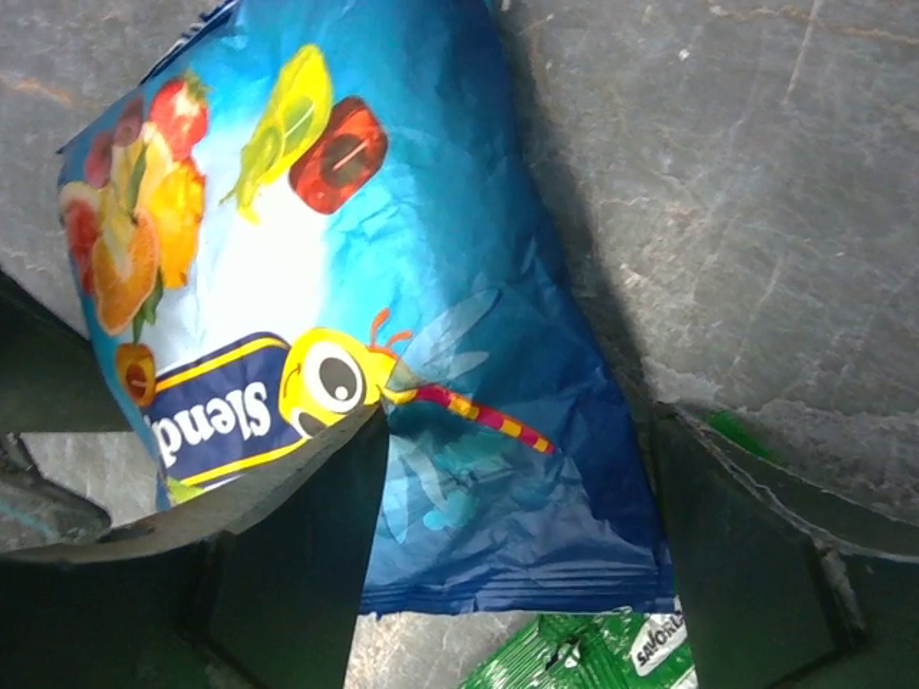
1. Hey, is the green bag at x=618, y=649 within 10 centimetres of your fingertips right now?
yes
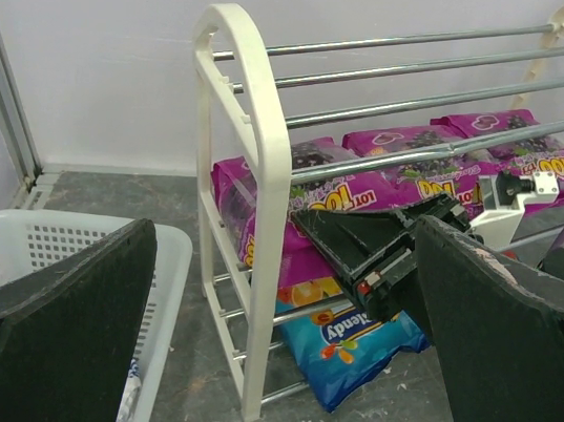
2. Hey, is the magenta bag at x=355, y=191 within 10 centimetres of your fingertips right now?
no
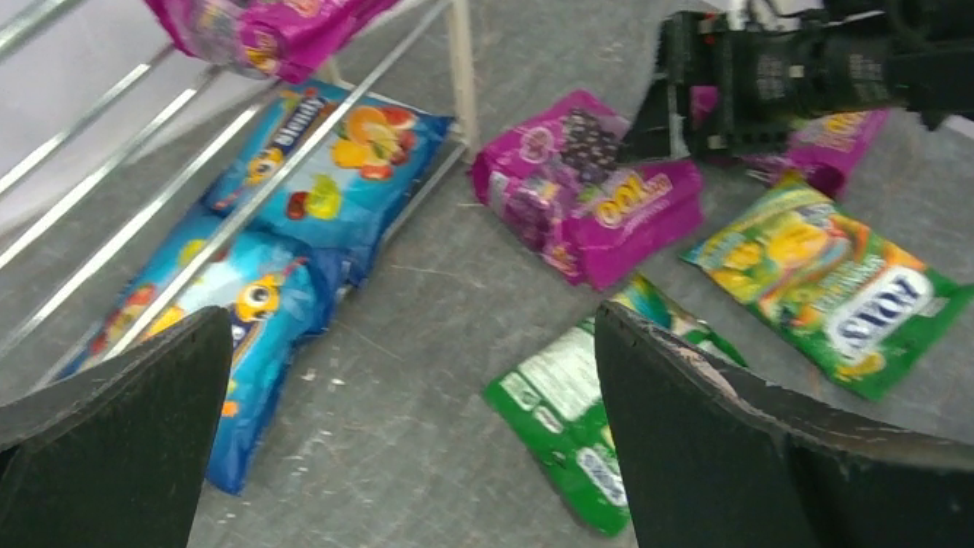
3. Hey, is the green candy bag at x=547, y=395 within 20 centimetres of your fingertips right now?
no
